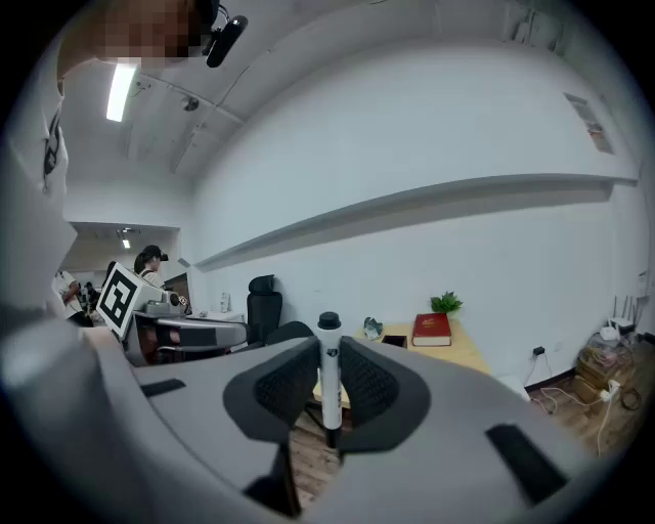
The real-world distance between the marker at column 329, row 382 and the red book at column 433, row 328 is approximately seven hundred seventy-eight millimetres.
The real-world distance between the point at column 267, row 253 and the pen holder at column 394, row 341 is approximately one thousand two hundred ninety millimetres.
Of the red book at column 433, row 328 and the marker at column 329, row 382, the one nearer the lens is the marker.
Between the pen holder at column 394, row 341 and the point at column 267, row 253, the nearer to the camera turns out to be the pen holder at column 394, row 341.
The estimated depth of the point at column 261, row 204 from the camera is one thousand two hundred twenty-five millimetres.
